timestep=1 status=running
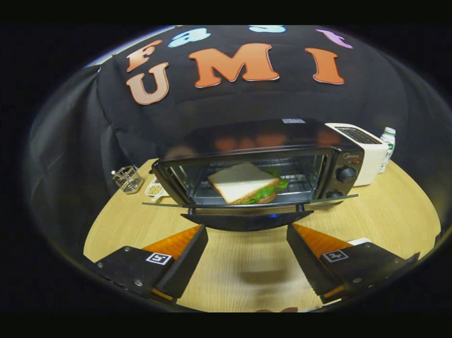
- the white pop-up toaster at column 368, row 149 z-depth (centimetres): 22.6
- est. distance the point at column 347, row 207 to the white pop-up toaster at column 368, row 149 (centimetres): 16.7
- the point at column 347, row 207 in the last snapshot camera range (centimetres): 26.8
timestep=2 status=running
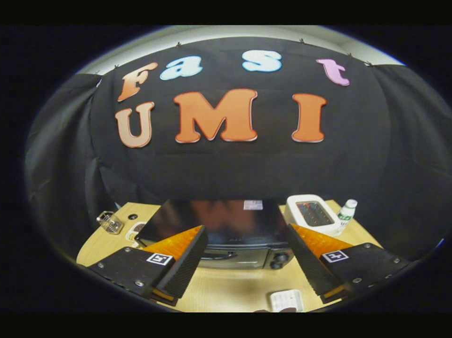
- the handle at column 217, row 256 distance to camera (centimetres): 26.6
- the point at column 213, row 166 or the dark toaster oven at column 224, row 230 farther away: point at column 213, row 166
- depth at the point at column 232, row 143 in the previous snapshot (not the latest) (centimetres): 26.1
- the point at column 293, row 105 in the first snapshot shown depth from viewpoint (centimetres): 59.7
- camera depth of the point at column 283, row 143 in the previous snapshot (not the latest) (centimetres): 22.2
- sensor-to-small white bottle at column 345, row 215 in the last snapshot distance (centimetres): 35.1
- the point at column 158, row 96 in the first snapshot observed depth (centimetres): 72.1
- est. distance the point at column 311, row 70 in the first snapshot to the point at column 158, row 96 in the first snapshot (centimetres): 79.3
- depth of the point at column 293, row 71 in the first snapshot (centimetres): 49.4
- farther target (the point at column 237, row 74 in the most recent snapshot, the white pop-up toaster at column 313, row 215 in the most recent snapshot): point at column 237, row 74 in the most recent snapshot
